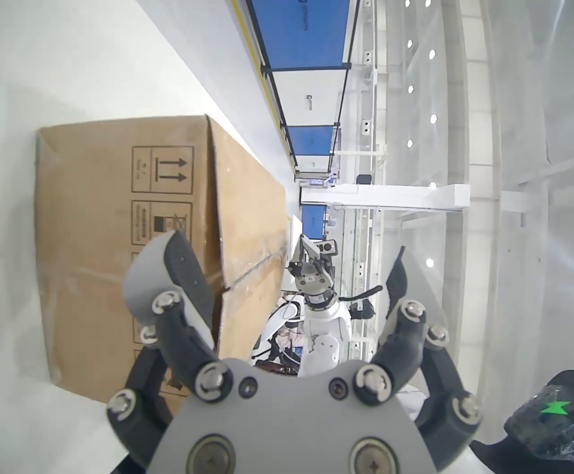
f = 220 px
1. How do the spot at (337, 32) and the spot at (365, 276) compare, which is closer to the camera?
The spot at (337, 32), I think.
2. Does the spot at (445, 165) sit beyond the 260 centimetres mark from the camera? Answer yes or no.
yes
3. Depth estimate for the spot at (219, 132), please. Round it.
I'd estimate 15 centimetres.
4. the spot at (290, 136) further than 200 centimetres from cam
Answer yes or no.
yes
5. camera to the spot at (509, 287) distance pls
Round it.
Looks like 383 centimetres.
